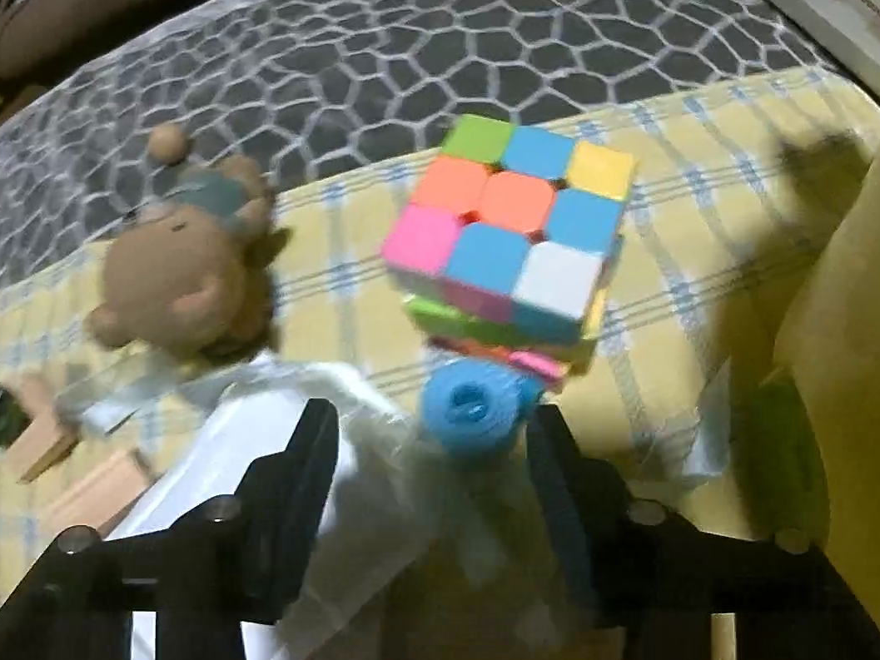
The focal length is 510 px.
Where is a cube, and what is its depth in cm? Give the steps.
Pixel: (485, 261)
Edge pixels: (472, 313), (496, 228)
Size in the image = sqrt((496 - 472)^2 + (313 - 228)^2) = 88 px
Actual size ≈ 2.3 cm
Distance from the camera = focal length * actual size / size in the image = 510 * 2.3 / 88 = 13.3 cm
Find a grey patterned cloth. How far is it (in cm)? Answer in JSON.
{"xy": [347, 58], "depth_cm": 27.5}
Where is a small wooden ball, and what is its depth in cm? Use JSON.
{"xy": [166, 145], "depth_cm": 24.7}
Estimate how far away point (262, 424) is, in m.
0.159
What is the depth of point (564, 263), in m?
0.121
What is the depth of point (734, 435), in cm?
13.6
